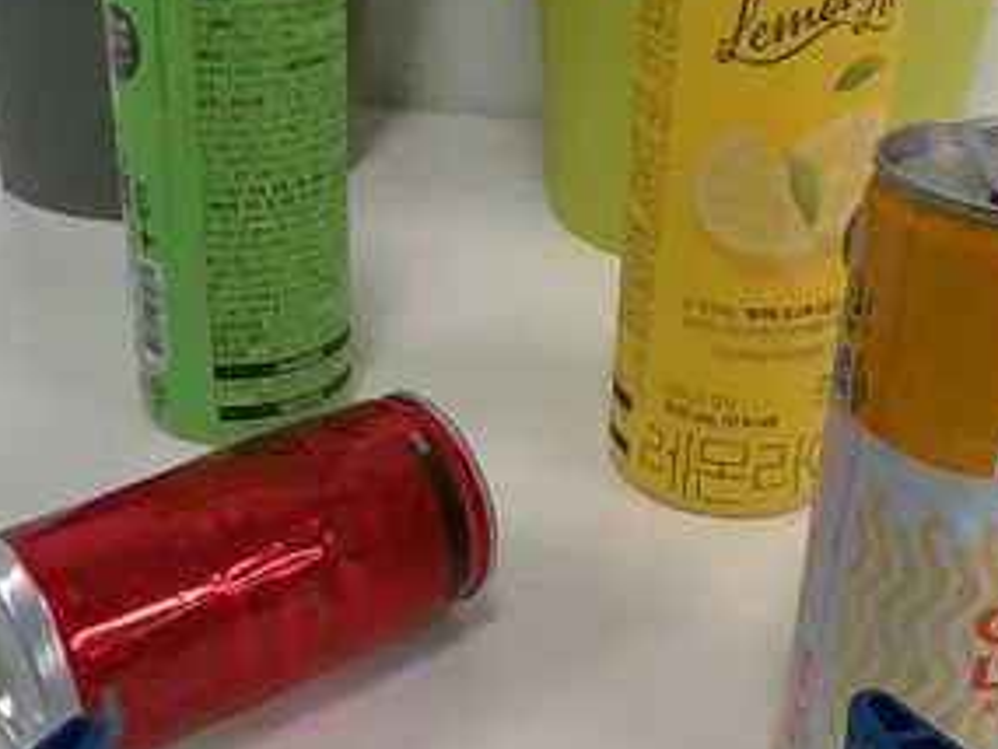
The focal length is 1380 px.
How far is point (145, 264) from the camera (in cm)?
37.5
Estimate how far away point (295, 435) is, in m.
0.299
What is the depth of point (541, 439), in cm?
40.7
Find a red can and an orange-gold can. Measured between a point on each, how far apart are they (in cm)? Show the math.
Red can: at (239, 572), depth: about 27.1 cm
Orange-gold can: at (996, 481), depth: about 22.1 cm
Gap in the image plane: about 13.3 cm
Depth gap = 27.1 - 22.1 = 5.0 cm
Straight-line distance = sqrt(gap in the image plane^2 + depth gap^2) = sqrt(13.3^2 + 5.0^2) = 14.2 cm
